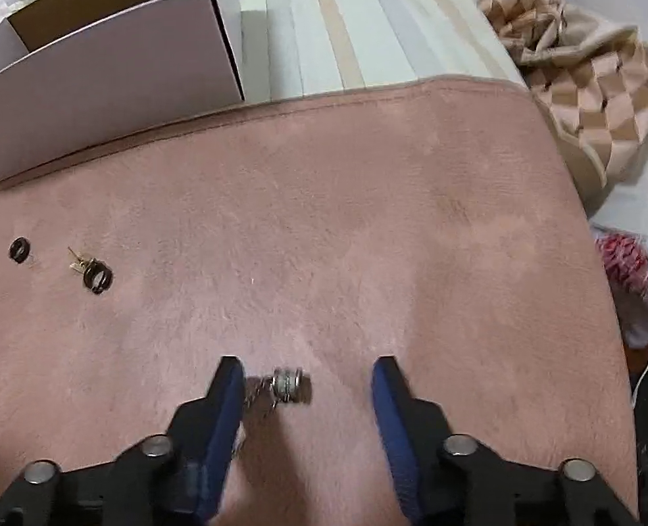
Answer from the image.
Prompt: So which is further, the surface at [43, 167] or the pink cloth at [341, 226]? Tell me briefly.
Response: The surface at [43, 167] is the farther one.

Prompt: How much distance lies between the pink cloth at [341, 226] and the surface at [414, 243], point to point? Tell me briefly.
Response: Roughly 2.8 cm.

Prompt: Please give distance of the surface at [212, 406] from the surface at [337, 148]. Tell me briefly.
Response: Best guess: 12.3 cm.

